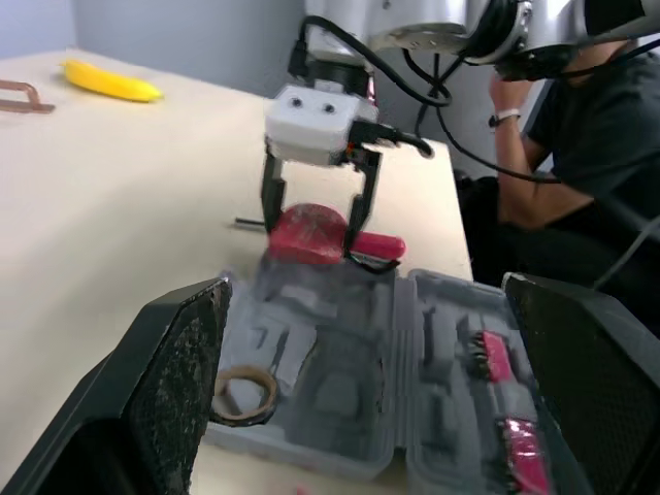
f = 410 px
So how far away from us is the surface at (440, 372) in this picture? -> The surface at (440, 372) sits about 0.287m away.
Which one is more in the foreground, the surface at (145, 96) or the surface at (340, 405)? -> The surface at (340, 405), by the look of it.
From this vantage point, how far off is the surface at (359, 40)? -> Looks like 0.259m.
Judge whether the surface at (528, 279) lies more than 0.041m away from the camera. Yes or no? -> Yes
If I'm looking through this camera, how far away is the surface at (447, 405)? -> The surface at (447, 405) sits about 0.267m away.
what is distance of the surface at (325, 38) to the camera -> It's about 0.260m away.
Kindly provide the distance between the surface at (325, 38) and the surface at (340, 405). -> They're about 0.235m apart.
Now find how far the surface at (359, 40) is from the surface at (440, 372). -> Roughly 0.232m in a straight line.
